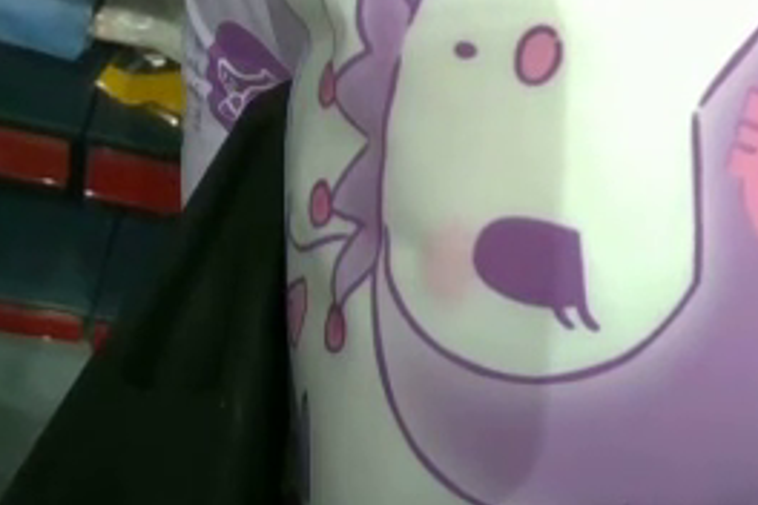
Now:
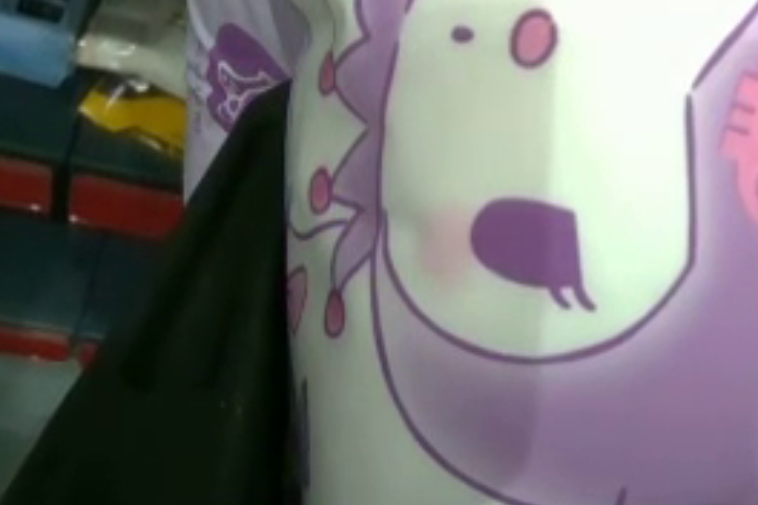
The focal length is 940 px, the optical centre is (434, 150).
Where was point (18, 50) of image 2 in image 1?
[36, 23]
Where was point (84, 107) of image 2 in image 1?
[101, 81]
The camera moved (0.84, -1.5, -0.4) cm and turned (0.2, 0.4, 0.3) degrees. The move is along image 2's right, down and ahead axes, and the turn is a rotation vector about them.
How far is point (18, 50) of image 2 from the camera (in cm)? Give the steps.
In image 1: (36, 23)
Lens distortion: small
Without the rotation = (36, 23) rotated by (-0.2, -0.4, -0.3) degrees = (28, 28)
Shift in y = 28 − 50 = -22 px
Pixels from centre = 28 − 150 = -122 px
Depth = (focal length × move down − pixels from centre × move ahead) / shift = (940 × (-1.5) − (-122) × (-0.4)) / (-22) = (-1410 − 48.8) / (-22) = -1458.8 / (-22) = 66.3 cm
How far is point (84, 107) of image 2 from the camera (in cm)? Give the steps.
In image 1: (101, 81)
Lens distortion: small
Without the rotation = (101, 81) rotated by (-0.2, -0.4, -0.3) degrees = (93, 86)
Shift in y = 86 − 107 = -21 px
Pixels from centre = 86 − 150 = -64 px
Depth = (focal length × move down − pixels from centre × move ahead) / shift = (940 × (-1.5) − (-64) × (-0.4)) / (-21) = (-1410 − 25.6) / (-21) = -1435.6 / (-21) = 68.4 cm
